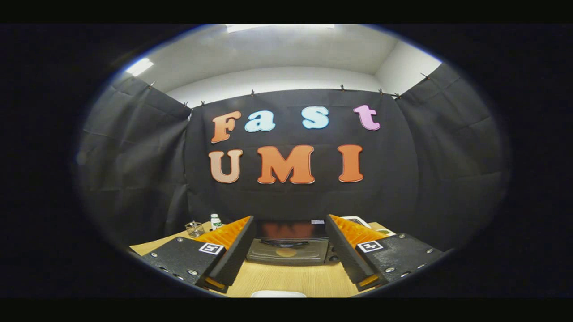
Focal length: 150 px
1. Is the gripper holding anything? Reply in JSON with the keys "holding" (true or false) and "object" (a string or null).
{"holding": false, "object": null}
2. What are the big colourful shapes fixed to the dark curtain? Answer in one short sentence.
They are letters that spell "Fast UMI".
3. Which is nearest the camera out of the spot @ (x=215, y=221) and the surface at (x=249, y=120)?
the spot @ (x=215, y=221)
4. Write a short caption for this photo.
Gripper's view of a curtained tabletop workspace
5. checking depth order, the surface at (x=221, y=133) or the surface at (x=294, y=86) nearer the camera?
the surface at (x=221, y=133)
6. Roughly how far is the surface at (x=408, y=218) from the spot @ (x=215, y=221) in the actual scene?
about 127.0 cm
